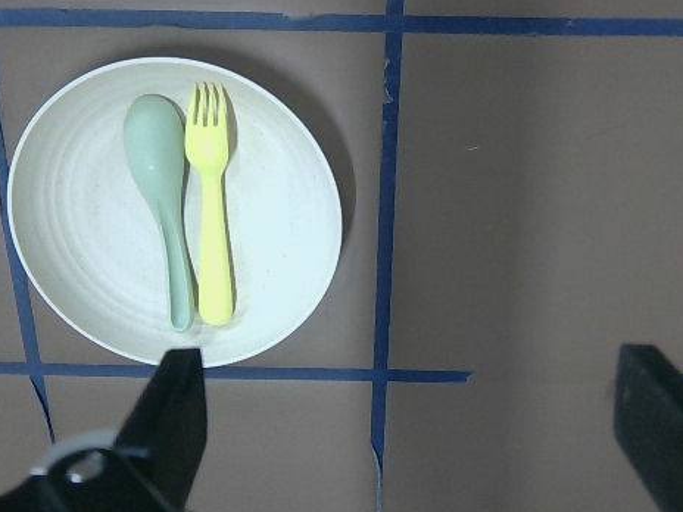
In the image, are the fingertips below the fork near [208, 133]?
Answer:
Yes.
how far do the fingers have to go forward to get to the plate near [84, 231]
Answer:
27.4 cm.
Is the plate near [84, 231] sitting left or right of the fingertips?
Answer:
Left.
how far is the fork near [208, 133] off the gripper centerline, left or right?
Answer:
Left: 10.6 cm.
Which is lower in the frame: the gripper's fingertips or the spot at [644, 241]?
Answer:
The gripper's fingertips.
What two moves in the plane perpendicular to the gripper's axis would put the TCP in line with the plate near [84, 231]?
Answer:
Left: 19.3 cm / down: 4.2 cm.
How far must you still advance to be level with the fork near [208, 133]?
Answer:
25.2 cm.
